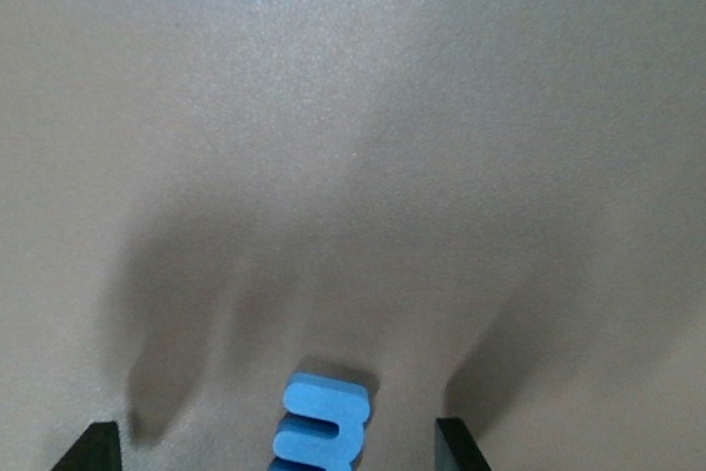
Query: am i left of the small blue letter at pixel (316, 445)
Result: Yes
